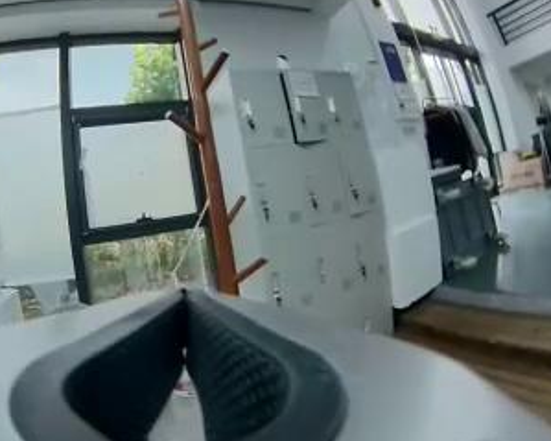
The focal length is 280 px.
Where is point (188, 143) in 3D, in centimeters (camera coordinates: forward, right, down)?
(187.9, -61.1, -54.8)

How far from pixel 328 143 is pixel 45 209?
1836mm

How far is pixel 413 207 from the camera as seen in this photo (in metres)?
1.941

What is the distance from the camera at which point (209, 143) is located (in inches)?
20.09

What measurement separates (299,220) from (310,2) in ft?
6.555

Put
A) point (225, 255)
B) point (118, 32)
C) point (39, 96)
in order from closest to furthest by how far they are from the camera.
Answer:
1. point (225, 255)
2. point (39, 96)
3. point (118, 32)

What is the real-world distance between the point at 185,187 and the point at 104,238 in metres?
0.671

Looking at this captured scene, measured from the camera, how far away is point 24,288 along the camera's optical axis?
1.375 metres

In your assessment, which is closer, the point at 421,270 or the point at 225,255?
the point at 225,255

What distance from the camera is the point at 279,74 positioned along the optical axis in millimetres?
1430

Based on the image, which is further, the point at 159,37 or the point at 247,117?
the point at 159,37

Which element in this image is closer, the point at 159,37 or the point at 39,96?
the point at 39,96

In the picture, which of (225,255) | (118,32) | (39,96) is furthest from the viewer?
(118,32)

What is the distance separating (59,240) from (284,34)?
2342mm

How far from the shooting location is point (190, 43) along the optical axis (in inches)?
19.31

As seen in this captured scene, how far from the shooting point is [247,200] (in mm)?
1380

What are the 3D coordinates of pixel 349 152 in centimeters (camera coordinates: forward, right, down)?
(167.8, 45.1, -39.2)

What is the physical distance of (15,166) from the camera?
1.281 metres

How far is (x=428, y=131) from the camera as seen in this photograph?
2972mm

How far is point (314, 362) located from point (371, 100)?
7.655 ft

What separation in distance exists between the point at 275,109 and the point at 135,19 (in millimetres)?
1287

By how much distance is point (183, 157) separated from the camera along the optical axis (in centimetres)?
188.9

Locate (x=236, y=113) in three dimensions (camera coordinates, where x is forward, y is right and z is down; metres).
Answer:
(1.305, -0.177, -0.525)
